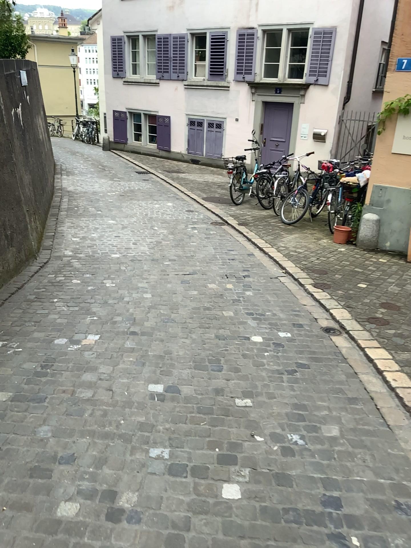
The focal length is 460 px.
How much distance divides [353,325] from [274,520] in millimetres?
2412

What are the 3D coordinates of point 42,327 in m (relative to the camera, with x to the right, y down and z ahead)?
(-1.27, 0.47, 3.58)

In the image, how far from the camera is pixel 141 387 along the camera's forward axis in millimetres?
2826

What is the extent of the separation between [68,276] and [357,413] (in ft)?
10.4

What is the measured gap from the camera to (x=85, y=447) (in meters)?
2.24

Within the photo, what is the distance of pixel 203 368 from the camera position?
3.14 metres

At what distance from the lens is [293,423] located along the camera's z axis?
2590mm

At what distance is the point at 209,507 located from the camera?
1.94 metres

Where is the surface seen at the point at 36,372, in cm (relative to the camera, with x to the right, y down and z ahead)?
(-108, 67, 291)

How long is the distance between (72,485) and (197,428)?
730mm

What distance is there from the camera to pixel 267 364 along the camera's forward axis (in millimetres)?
3277

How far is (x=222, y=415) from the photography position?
2.62 m

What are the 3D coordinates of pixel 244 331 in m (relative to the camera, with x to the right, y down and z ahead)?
(0.33, 0.53, 3.79)

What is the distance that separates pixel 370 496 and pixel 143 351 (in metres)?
1.77

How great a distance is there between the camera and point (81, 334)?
3.51m

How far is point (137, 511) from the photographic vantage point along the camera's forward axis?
188 centimetres

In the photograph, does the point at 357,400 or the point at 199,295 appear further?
the point at 199,295

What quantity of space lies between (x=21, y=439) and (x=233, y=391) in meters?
1.25

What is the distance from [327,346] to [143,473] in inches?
78.8
